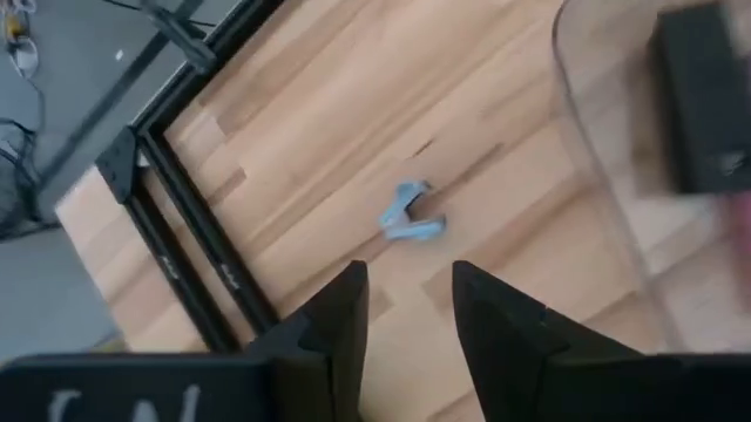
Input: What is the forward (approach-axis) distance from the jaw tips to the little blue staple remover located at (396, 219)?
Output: 20.5 cm
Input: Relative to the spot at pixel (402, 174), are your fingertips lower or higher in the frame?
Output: lower
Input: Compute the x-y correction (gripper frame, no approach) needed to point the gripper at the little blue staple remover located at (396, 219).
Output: right: 0.4 cm / down: 5.9 cm
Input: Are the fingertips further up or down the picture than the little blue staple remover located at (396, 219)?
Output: down
